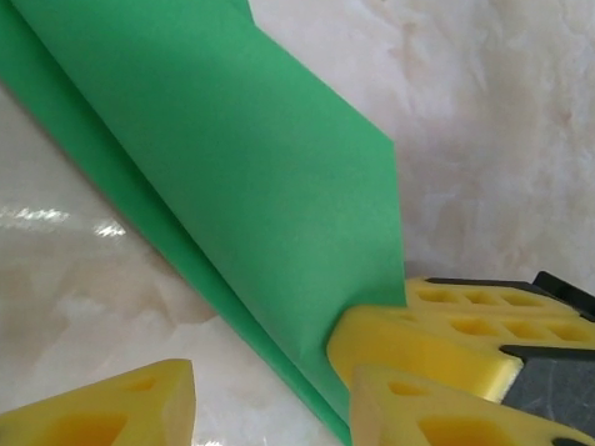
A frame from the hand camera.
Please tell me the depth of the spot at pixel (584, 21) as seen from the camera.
Its depth is about 273 millimeters.
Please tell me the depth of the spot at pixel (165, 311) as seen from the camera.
Its depth is about 122 millimeters.
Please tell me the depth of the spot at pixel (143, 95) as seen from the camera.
Its depth is about 96 millimeters.
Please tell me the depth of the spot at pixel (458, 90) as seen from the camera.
Its depth is about 199 millimeters.
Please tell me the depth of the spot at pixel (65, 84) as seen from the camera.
Its depth is about 101 millimeters.
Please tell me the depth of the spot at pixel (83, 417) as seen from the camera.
Its depth is about 70 millimeters.
